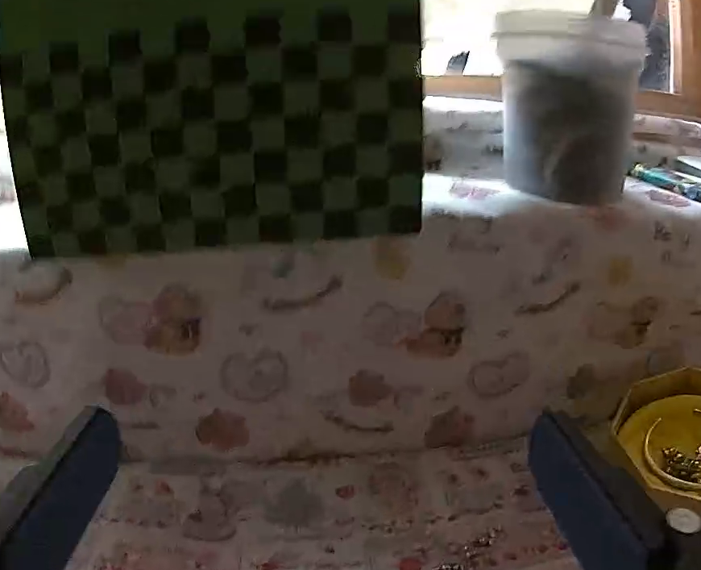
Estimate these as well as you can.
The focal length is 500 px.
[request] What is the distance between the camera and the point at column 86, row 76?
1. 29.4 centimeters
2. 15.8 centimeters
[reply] 2. 15.8 centimeters
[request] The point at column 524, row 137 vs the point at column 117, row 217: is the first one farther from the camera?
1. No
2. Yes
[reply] 2. Yes
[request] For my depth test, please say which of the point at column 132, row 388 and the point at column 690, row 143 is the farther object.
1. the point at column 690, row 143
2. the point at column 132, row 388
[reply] 1. the point at column 690, row 143
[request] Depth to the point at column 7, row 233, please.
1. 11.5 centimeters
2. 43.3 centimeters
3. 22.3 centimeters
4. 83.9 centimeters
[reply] 3. 22.3 centimeters
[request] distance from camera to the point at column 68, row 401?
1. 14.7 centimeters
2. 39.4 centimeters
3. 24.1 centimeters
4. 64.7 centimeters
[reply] 3. 24.1 centimeters
